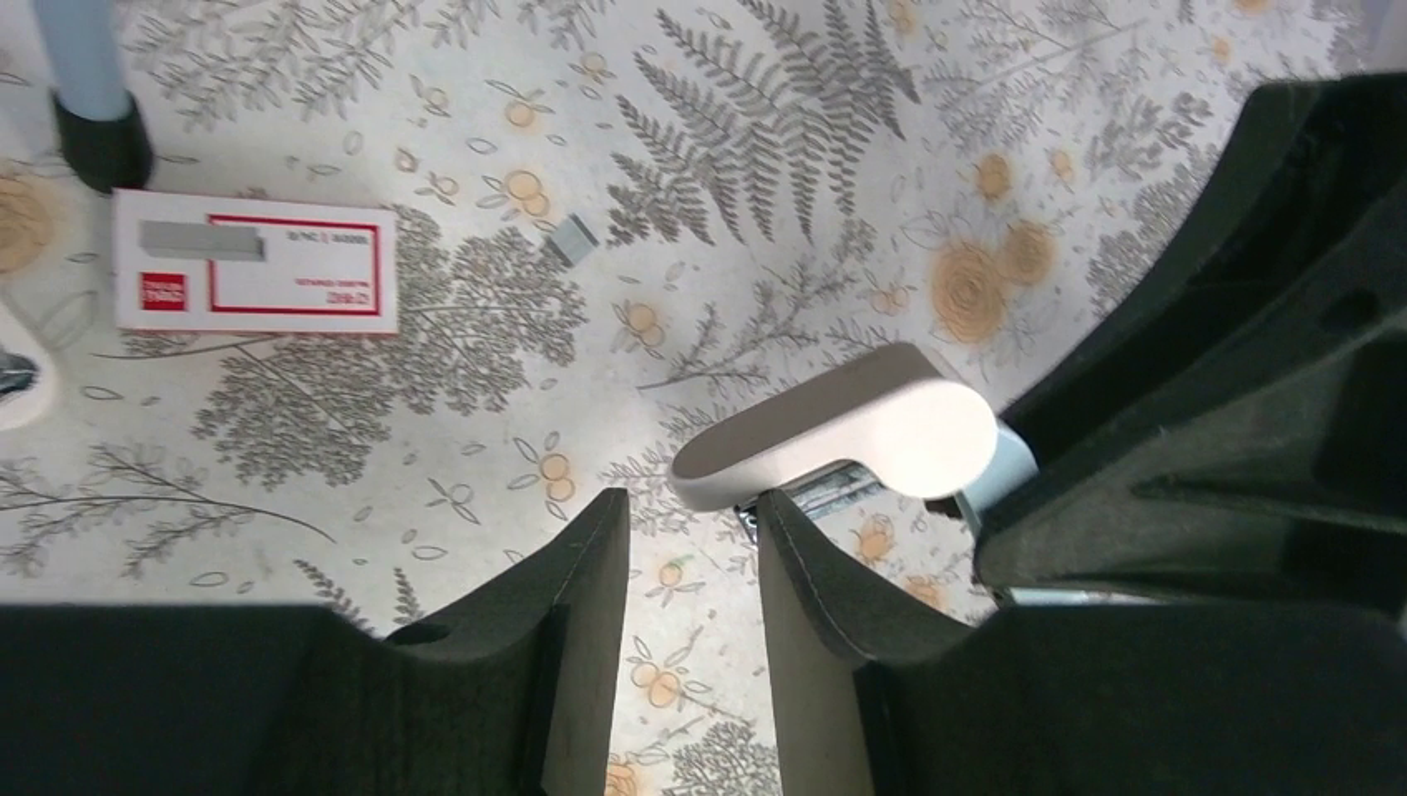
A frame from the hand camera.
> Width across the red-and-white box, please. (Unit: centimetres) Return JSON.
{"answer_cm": 3.6}
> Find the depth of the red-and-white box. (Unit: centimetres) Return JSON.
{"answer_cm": 19.9}
